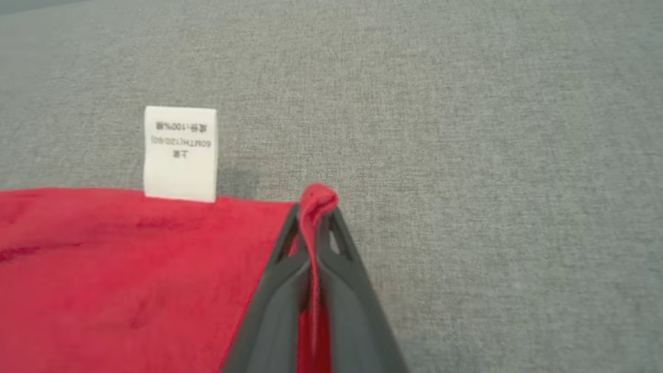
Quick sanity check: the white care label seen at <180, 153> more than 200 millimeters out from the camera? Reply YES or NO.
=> NO
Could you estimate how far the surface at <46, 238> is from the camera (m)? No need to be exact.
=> 0.13 meters
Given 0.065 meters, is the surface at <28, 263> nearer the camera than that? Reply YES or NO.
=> NO
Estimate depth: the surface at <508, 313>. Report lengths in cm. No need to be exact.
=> 12 centimeters
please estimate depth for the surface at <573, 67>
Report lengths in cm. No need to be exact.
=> 17 centimeters
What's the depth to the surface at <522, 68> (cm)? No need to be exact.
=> 17 centimeters
